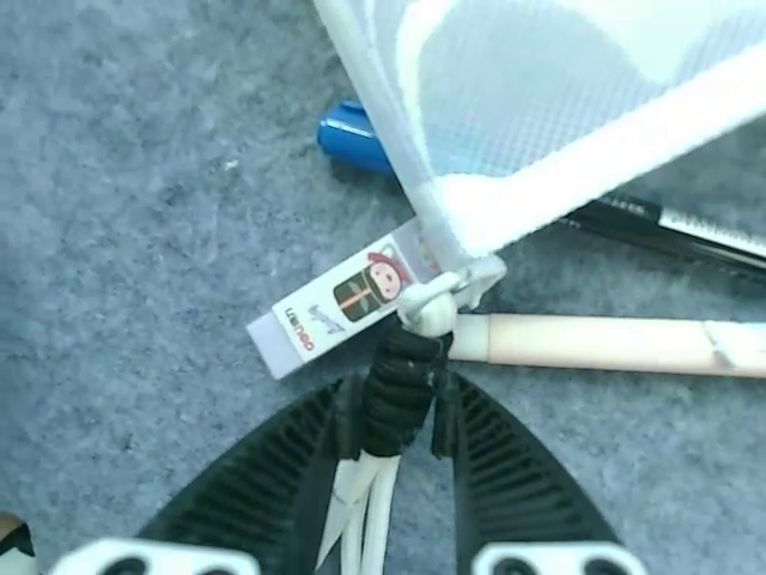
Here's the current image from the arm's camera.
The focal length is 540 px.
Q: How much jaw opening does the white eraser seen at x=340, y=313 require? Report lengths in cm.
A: About 1.6 cm, judging by the image.
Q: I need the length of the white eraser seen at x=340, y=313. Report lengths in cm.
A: Maybe 4.7 cm.
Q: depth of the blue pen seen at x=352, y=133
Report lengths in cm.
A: 12.7 cm or so.
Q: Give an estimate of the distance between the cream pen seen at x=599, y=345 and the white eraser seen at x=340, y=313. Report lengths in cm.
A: Close to 6.0 cm.
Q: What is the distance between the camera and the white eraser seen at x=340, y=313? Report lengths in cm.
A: I'd say 12.8 cm.
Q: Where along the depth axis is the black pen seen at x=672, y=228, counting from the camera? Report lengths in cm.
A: Maybe 11.9 cm.
